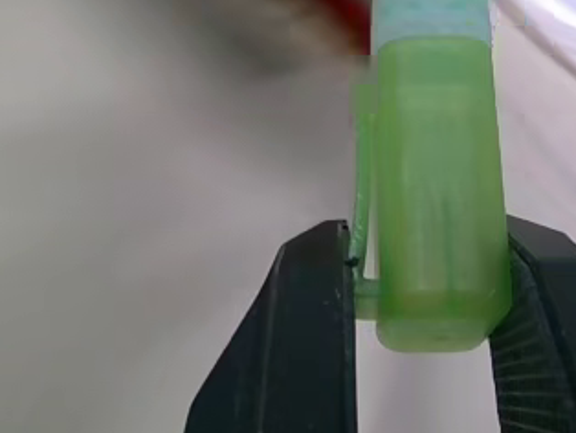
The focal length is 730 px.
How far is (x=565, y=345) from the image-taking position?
66 millimetres

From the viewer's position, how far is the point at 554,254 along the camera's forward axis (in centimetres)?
7.7

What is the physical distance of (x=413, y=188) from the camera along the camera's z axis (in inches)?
3.31

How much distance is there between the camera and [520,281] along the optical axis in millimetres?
77

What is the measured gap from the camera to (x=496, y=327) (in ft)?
0.273

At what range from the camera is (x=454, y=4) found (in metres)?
0.093

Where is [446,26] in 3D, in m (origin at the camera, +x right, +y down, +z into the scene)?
(0.020, -0.024, 0.091)

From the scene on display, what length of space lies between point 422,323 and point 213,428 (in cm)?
2.8

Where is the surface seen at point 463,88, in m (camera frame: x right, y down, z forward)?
(0.022, -0.016, 0.088)

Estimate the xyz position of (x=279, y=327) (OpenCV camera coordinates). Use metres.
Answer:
(-0.001, 0.011, 0.070)

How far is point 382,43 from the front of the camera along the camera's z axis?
9.2 cm

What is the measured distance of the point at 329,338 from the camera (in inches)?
2.71

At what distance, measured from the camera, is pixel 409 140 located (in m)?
0.086
